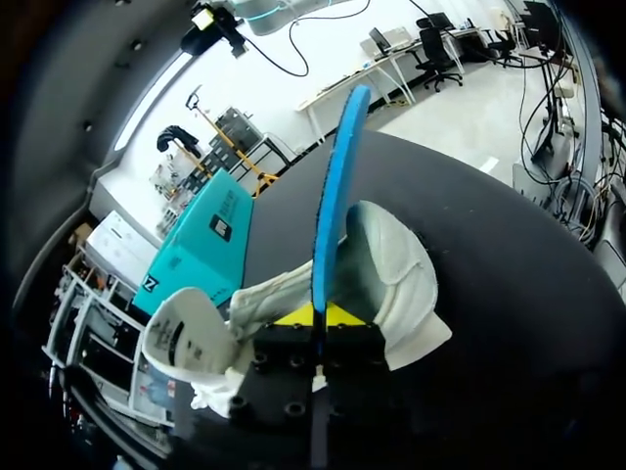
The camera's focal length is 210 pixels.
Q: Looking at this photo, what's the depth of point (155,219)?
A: 8.9 feet.
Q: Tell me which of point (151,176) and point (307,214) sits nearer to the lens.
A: Point (307,214).
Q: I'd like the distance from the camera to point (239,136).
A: 7.4 feet.
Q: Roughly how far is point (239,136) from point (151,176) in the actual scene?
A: 6.1 feet.
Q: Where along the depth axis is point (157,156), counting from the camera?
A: 7.9 feet.
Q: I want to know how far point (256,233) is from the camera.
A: 1.5 feet.
